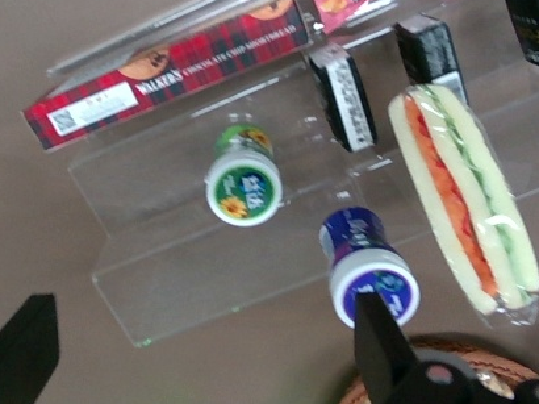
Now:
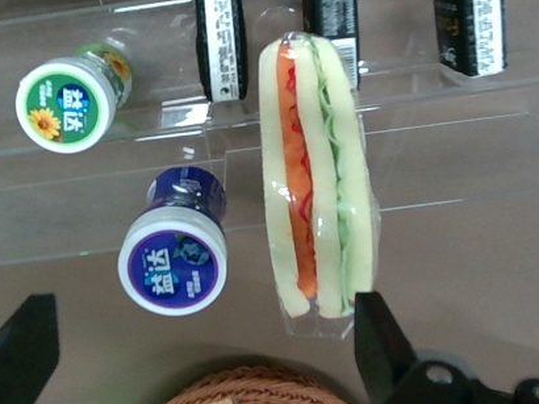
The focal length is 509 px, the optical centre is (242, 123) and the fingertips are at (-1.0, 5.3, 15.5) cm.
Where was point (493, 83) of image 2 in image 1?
out of view
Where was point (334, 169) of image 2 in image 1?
[482, 191]
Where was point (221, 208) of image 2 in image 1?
[384, 235]
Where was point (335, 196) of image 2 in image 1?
[490, 213]
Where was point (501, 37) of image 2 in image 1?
out of view
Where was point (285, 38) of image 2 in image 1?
[407, 92]
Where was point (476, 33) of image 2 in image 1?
out of view
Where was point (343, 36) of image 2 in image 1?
[447, 71]
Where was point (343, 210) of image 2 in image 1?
[500, 222]
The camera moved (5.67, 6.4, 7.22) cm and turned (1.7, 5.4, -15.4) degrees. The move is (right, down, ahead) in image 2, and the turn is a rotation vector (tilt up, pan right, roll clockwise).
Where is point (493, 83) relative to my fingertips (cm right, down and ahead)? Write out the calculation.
Match in image 1: out of view, so can't triangulate
Depth ≈ 32.0 cm
Right of the camera = (x - centre x) * depth / focal length = (493 - 242) * 32.0 / 509 = 15.8 cm
Down from the camera = (y - centre y) * depth / focal length = (83 - 123) * 32.0 / 509 = -2.5 cm
From the fingertips = (right, down, depth) - fingertips = (15.8, -2.5, 32.0) - (-1.0, 5.3, 15.5) = (16.8, -7.8, 16.5) cm
Between the fingers? no
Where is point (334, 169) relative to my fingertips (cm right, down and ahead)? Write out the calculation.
Match in image 1: (482, 191)
Lens distortion: small
Corrected for the turn = (482, 191) rotated by (-1.7, -5.4, 15.4) degrees = (400, 257)
Shift in y = 257 - 169 = 88 px
Pixels from centre = 257 - 123 = 134 px
Depth = (focal length * move down - pixels from centre * move ahead) / shift = (509 * 6.4 - 134 * 7.22) / 88 = (3257.6 - 967.48) / 88 = 2290.12 / 88 = 26.0 cm
Right of the camera = (x - centre x) * depth / focal length = (334 - 242) * 26.0 / 509 = 4.7 cm
Down from the camera = (y - centre y) * depth / focal length = (169 - 123) * 26.0 / 509 = 2.3 cm
From the fingertips = (right, down, depth) - fingertips = (4.7, 2.3, 26.0) - (-1.0, 5.3, 15.5) = (5.7, -3.0, 10.5) cm
Between the fingers? no
